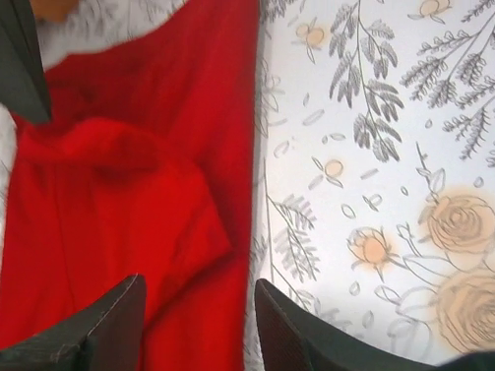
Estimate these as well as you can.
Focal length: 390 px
The red cloth near 133,184 stays put; to reach it, must the orange rose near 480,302 move farther from the camera or closer to it?
farther

For the red cloth near 133,184 to end up at the orange rose, does it shift right or left?
right

If the orange rose were slid to the red cloth near 133,184, which way would it move in the image, down or up?
up

